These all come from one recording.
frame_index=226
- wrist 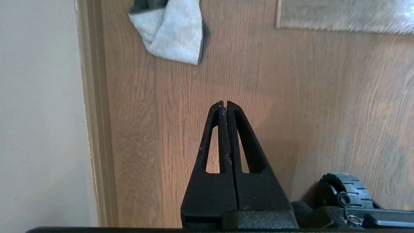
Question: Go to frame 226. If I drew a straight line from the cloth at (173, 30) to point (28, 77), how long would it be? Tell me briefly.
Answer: Straight line: 27.9 cm.

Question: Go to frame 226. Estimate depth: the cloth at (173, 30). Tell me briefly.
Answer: Looks like 46.3 cm.

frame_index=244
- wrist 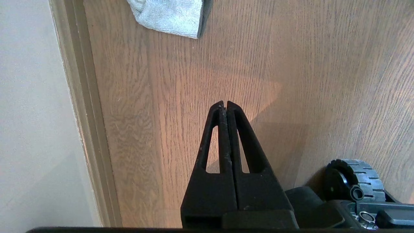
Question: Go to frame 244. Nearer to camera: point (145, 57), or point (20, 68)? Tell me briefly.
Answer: Pretty sure it's point (20, 68).

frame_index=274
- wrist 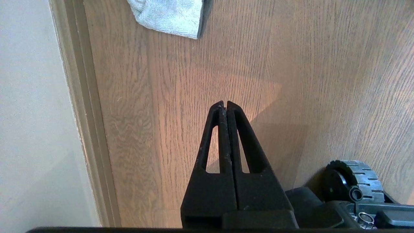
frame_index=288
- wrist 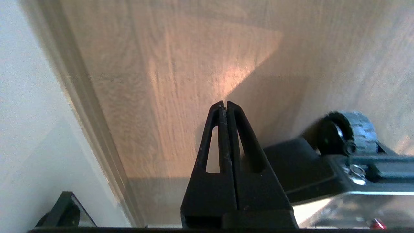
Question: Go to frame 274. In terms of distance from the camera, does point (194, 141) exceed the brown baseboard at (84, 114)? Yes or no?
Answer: Yes.

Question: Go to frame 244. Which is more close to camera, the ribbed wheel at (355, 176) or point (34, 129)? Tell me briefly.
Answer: Point (34, 129).

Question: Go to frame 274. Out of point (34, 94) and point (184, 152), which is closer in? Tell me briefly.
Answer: Point (34, 94) is the nearer one.

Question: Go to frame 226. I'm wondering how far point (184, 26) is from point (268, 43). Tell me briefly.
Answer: Around 20.1 cm.

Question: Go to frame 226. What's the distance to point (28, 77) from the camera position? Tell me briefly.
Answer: Somewhere near 31.0 cm.

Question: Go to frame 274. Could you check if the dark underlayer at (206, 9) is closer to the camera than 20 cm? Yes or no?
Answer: No.

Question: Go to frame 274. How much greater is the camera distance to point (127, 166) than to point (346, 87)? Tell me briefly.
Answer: Something like 9.5 cm.

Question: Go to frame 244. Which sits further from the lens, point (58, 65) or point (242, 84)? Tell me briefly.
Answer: Point (242, 84), it's more distant.

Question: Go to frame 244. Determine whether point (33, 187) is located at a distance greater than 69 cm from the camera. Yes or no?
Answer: No.

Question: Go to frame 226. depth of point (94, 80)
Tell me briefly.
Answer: The depth is 46.6 cm.

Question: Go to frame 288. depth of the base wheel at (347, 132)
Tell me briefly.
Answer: Approximately 45.8 cm.

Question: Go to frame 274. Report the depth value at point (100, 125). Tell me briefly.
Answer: It's 50.0 cm away.

